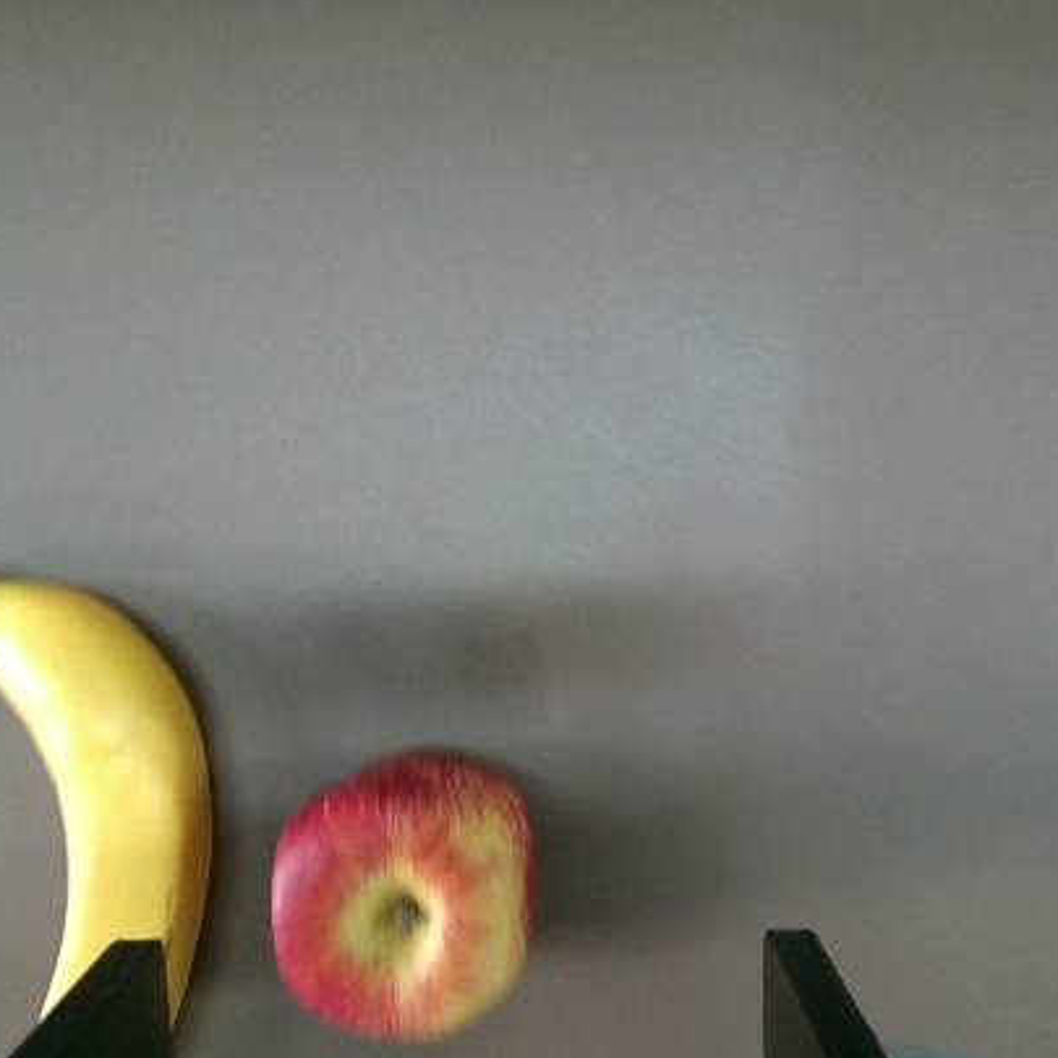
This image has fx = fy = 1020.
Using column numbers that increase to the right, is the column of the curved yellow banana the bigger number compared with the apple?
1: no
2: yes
1: no
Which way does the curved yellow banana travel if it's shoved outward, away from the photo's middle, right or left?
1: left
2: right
1: left
